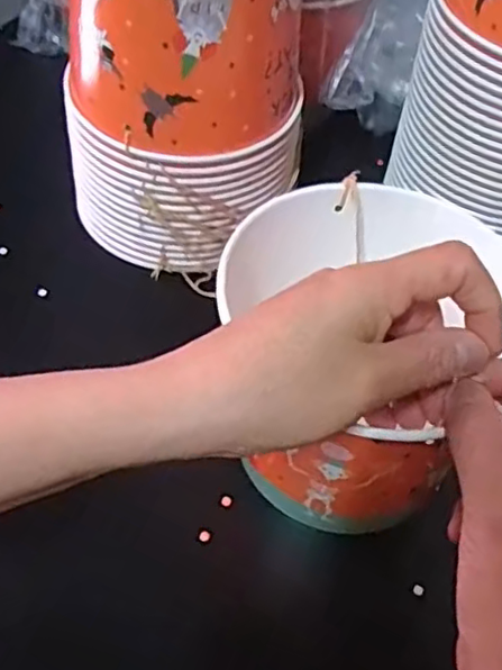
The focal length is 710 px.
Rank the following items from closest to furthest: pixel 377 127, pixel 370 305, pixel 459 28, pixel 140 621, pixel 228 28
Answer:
pixel 370 305
pixel 228 28
pixel 459 28
pixel 140 621
pixel 377 127

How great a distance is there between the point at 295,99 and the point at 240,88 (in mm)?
68

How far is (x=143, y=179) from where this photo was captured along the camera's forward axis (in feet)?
1.47

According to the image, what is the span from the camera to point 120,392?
24.8 centimetres

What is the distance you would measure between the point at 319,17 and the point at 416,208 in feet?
0.73

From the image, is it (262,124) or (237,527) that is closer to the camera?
(262,124)

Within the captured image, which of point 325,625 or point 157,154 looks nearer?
point 157,154

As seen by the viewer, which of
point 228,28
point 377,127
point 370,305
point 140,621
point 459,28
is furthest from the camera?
point 377,127

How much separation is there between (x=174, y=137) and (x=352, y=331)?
0.23m

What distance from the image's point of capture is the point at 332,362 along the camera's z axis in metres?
0.25

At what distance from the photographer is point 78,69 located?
0.44 meters

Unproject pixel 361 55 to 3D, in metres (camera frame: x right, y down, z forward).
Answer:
(0.090, -0.229, 0.559)

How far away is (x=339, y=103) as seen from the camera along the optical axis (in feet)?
1.80

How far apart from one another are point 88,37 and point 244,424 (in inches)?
11.17

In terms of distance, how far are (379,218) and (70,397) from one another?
21.9 centimetres

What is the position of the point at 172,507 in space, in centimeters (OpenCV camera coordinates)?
(-5.3, 11.6, 49.5)

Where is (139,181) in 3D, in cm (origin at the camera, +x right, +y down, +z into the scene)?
(-7.2, -9.9, 45.4)

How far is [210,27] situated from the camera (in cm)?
37.6

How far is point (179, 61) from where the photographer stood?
1.276 feet

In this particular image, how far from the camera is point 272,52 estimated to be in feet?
1.34

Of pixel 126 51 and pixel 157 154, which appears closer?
pixel 126 51

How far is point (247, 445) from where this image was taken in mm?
247

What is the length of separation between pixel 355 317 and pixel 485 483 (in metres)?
0.08
